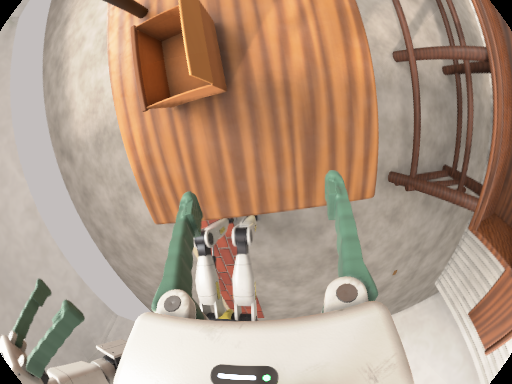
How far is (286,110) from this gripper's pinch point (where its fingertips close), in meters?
0.217

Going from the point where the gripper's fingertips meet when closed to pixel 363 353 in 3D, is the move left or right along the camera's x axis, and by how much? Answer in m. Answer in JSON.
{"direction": "right", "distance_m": 0.025}

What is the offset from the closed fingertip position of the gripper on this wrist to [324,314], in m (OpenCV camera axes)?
(0.018, 0.037, -0.129)

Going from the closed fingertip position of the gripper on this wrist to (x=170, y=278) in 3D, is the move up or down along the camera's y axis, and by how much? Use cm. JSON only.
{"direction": "down", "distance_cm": 4.4}

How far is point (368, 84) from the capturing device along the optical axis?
0.276 meters

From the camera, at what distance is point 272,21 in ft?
0.776

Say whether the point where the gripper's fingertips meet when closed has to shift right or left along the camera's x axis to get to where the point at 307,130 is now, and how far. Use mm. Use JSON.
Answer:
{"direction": "right", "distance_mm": 96}

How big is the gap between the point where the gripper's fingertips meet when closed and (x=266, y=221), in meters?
1.269

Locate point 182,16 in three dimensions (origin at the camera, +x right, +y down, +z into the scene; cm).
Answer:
(-7.5, -17.8, 11.3)

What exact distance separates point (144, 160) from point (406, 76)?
166.2 centimetres

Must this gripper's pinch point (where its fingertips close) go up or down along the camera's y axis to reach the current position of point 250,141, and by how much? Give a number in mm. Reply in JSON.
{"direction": "up", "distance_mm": 102}

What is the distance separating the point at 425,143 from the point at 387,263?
4.570ft

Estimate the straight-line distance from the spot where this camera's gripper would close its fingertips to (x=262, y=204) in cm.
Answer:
23.3

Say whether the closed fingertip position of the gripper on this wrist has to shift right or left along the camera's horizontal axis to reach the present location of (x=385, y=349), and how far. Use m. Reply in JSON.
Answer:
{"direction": "right", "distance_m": 0.032}

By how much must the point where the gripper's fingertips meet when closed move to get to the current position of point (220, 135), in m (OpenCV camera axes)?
(-0.075, -0.115, 0.168)

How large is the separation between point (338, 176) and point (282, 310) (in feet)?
8.231

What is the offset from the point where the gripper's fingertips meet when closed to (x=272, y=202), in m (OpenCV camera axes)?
(0.032, 0.020, 0.228)

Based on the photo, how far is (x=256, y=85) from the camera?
0.980 ft

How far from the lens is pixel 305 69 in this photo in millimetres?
278

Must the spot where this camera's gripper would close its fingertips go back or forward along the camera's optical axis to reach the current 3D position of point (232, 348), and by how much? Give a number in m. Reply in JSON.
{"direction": "back", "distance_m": 0.136}
